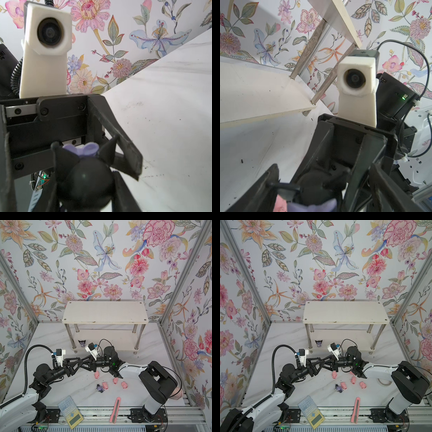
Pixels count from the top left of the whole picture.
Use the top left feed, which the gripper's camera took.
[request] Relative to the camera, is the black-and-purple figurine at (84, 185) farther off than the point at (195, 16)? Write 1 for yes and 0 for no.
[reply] 0
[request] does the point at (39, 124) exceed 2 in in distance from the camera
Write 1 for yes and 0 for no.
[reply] 1
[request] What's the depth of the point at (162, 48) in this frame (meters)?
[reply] The depth is 0.603 m.
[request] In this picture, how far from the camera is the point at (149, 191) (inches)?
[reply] Roughly 10.1 in.
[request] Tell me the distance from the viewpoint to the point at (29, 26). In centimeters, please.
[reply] It's 9.3 cm away.
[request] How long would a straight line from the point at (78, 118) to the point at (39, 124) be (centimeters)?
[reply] Straight line: 4.2 cm.
